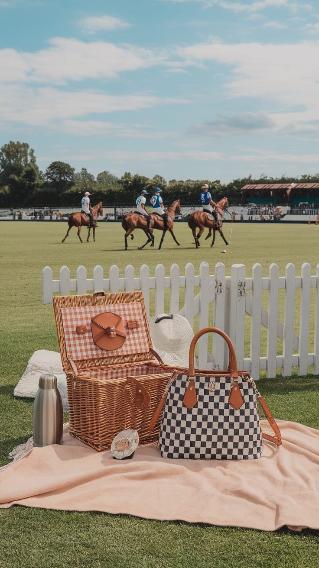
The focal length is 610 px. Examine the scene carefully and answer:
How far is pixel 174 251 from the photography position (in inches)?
909

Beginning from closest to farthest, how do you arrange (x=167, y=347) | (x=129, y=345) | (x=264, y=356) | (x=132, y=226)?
(x=129, y=345)
(x=167, y=347)
(x=264, y=356)
(x=132, y=226)

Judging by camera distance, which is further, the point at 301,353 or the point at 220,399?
the point at 301,353

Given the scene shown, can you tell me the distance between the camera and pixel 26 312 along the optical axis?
33.2 feet

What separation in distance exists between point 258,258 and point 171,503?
56.4ft

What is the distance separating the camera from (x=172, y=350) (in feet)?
18.4

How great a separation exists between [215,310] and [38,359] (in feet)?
6.03

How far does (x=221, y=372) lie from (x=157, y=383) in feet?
1.65

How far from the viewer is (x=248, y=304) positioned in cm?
592

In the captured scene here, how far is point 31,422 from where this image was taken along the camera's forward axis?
4.77 meters

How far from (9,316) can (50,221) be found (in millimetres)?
56444

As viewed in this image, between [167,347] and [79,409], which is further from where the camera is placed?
[167,347]

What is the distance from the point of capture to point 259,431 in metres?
4.01

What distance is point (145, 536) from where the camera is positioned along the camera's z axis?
3.05 meters

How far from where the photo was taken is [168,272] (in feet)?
52.4

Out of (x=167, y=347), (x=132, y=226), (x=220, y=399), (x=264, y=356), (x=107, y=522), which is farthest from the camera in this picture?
(x=132, y=226)

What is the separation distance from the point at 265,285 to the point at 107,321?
1997mm

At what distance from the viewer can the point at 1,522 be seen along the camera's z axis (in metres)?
3.18

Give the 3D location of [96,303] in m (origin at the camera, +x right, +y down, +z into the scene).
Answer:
(-0.48, 0.15, 4.70)

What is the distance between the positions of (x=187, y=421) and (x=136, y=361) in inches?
36.9

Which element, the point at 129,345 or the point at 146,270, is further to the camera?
the point at 146,270

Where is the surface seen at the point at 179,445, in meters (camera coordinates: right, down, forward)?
(0.13, 1.04, 3.94)

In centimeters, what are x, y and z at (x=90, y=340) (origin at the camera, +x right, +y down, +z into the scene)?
(-51, 42, 457)
